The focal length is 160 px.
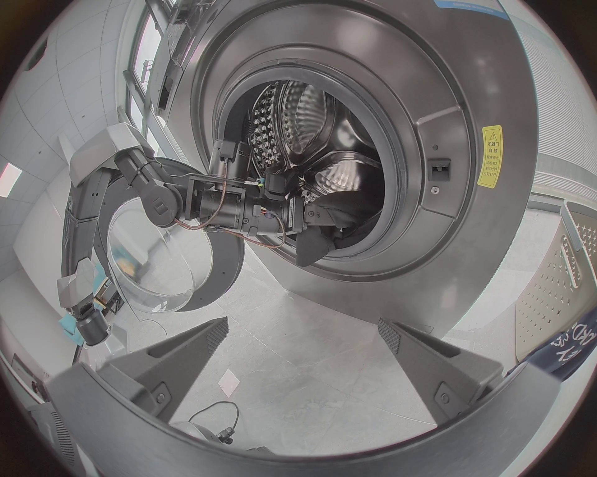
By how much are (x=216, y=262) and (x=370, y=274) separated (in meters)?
0.367

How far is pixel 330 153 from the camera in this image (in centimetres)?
44.9

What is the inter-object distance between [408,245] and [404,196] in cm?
7.4

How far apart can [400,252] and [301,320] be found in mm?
465

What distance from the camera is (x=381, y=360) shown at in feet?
1.144

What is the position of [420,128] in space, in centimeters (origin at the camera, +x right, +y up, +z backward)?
(10.3, 9.3, -10.0)

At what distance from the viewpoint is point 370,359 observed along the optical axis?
1.191 feet

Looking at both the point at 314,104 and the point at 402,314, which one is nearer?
the point at 402,314

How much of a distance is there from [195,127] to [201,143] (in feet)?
0.126

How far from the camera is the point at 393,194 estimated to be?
0.510ft

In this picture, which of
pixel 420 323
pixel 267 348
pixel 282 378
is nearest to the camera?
pixel 420 323

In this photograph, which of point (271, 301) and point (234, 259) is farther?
point (271, 301)

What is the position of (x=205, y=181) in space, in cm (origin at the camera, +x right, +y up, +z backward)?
(-11.2, 6.8, -17.1)

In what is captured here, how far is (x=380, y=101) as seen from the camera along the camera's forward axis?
0.337 ft

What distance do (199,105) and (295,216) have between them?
25.7cm

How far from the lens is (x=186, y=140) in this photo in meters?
0.285

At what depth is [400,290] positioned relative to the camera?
0.827 feet

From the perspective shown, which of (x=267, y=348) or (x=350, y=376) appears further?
(x=267, y=348)

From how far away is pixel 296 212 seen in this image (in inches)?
8.44

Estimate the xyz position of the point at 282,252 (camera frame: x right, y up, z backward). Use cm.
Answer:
(-4.3, -3.7, -42.1)

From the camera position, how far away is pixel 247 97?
177 mm

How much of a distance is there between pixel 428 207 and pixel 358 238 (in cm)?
12.5

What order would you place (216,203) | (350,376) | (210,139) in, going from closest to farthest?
(216,203)
(210,139)
(350,376)
